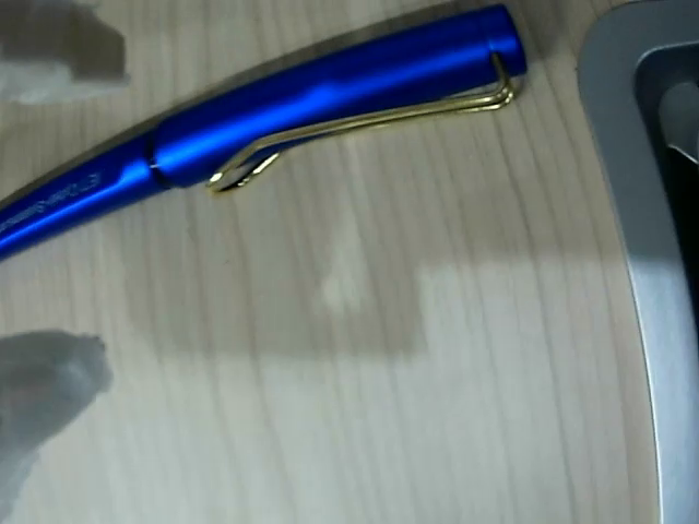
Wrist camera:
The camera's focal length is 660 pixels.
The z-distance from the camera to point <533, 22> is 93 millimeters.
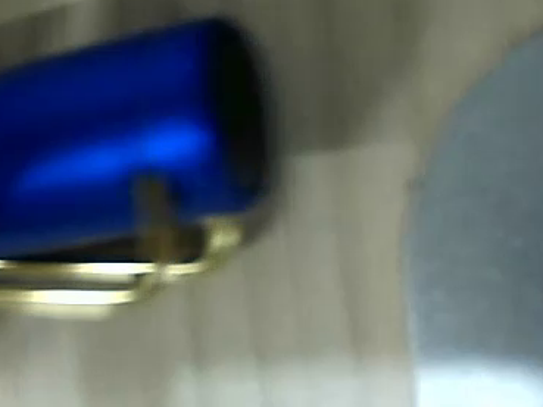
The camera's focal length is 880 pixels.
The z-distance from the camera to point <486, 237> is 43 millimeters.
